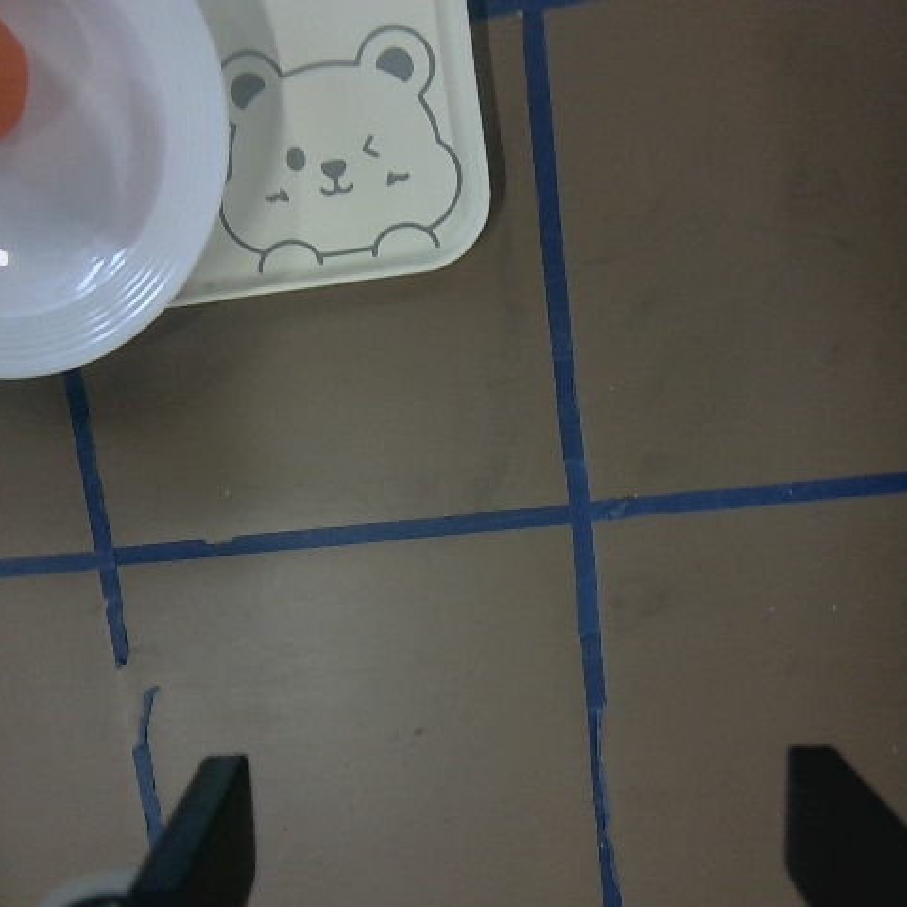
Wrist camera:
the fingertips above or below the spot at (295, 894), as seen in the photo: above
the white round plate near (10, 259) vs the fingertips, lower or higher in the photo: higher
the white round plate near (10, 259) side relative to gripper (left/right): left
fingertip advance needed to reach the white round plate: 28.9 cm
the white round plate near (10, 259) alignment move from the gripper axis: left by 22.9 cm / up by 12.2 cm
